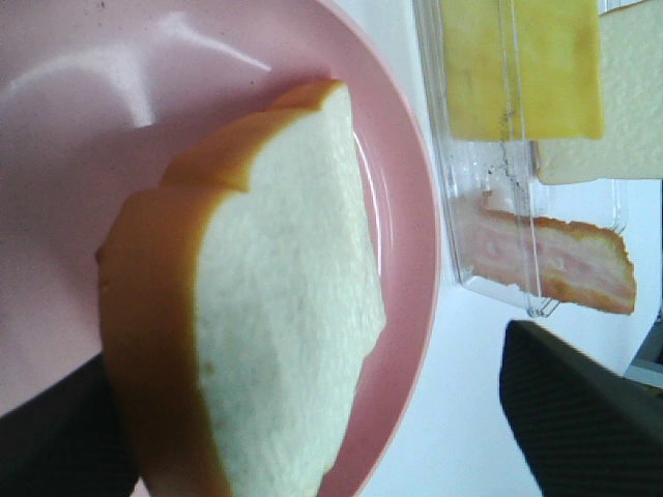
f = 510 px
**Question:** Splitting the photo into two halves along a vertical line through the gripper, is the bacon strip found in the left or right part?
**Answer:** right

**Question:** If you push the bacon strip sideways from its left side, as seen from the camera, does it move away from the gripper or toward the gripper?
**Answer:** away from the gripper

